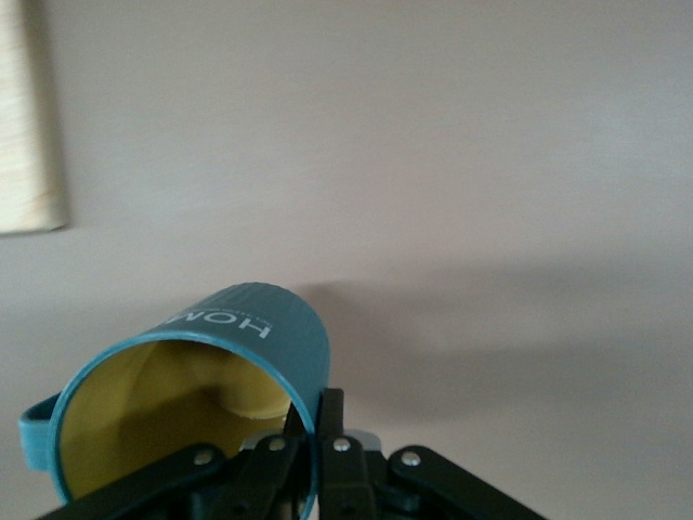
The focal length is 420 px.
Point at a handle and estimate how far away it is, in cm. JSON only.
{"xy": [35, 419], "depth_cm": 13.9}
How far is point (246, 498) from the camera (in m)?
0.089
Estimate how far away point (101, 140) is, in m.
0.271
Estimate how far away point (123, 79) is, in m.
0.268
